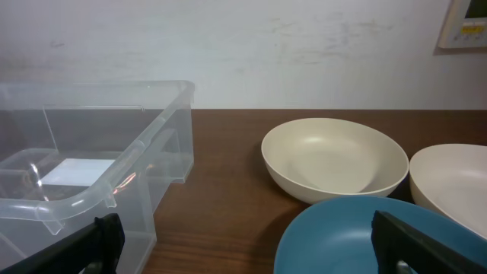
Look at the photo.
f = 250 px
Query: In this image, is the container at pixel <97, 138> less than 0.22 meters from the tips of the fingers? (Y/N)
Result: N
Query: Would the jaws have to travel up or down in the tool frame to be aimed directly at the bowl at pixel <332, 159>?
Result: down
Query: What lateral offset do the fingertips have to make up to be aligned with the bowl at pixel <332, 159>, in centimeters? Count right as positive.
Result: 14.9
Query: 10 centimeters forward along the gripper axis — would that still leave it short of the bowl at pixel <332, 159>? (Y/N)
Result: Y
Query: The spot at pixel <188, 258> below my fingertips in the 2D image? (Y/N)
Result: Y
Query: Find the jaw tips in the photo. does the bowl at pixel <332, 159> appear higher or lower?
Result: higher
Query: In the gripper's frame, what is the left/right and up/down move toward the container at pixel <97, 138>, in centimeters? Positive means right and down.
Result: [-26.4, 11.7]
